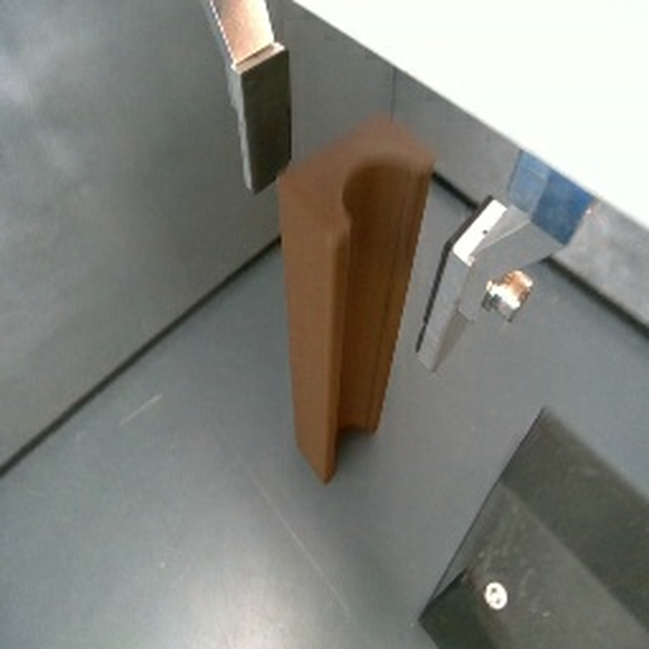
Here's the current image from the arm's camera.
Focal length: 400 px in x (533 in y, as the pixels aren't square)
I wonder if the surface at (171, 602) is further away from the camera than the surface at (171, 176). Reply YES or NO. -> NO
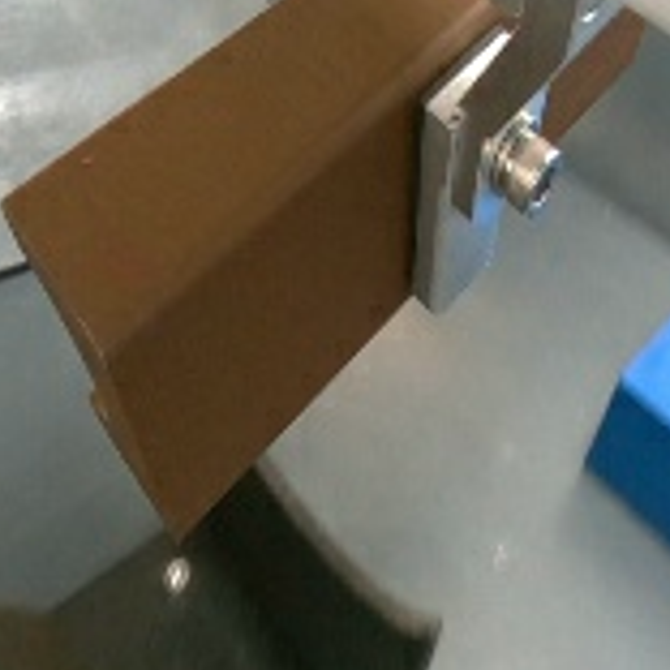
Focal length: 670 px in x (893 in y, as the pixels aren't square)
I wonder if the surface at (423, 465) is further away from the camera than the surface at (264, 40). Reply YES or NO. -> YES
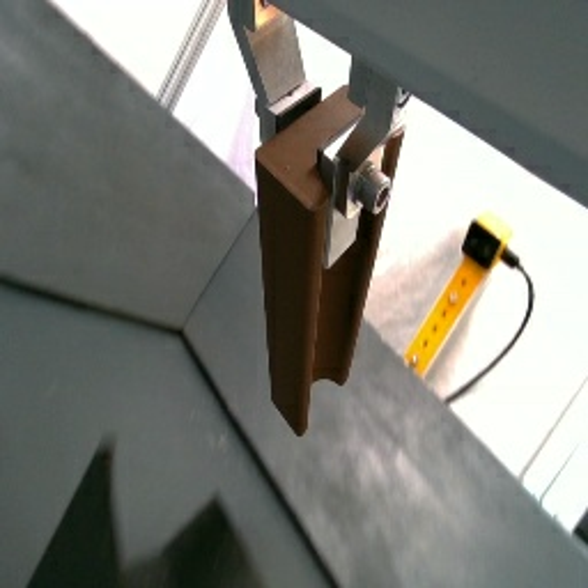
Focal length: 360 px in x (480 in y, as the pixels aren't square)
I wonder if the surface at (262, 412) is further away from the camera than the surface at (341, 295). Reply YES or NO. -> YES
